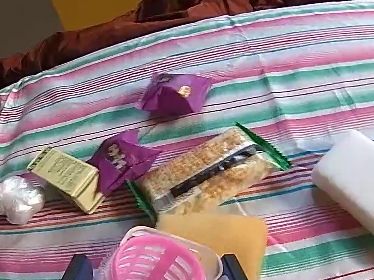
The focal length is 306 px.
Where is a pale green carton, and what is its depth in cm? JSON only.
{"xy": [66, 178], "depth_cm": 24.3}
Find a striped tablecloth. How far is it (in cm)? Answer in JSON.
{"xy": [359, 71], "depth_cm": 25.2}
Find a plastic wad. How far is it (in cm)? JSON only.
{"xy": [14, 201], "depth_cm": 25.1}
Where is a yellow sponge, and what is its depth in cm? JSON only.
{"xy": [225, 235], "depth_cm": 17.3}
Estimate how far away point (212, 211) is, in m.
0.222
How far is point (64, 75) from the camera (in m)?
0.410
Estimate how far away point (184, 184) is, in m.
0.219
